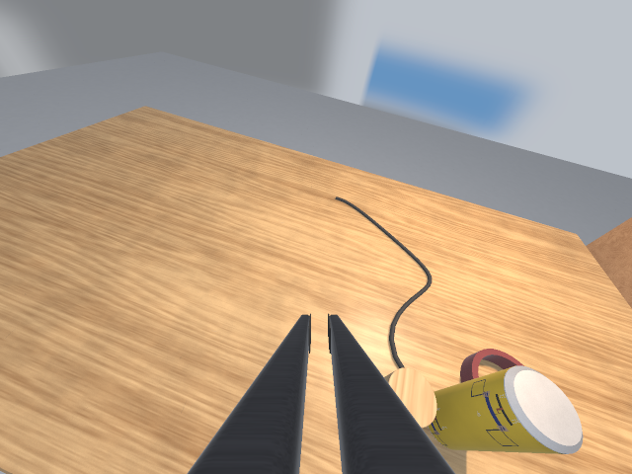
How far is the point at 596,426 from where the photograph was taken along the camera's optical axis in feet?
0.932

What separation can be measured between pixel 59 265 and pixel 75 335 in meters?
0.121

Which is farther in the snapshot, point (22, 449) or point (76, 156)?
point (76, 156)

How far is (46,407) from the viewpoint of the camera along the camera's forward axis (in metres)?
0.222

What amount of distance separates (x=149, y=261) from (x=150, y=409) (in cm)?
19.7

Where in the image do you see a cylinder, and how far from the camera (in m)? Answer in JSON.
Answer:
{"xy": [414, 394], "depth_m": 0.219}

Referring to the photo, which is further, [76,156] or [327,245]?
[76,156]

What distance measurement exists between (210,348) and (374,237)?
33.1 centimetres

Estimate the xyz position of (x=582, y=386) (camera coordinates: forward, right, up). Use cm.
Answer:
(31.5, 37.1, -20.8)

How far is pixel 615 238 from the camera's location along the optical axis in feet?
1.763

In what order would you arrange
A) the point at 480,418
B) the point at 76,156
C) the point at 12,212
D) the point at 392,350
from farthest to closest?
the point at 76,156
the point at 12,212
the point at 392,350
the point at 480,418

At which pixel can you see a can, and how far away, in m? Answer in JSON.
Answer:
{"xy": [507, 415], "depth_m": 0.169}

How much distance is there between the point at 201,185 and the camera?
0.479 metres

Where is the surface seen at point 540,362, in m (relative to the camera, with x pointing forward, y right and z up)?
(0.329, 0.327, -0.183)

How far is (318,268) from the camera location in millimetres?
381

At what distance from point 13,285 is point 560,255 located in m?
0.958

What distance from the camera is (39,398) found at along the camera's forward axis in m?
0.225

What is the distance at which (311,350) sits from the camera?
0.293 metres

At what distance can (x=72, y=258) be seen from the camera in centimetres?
32.8
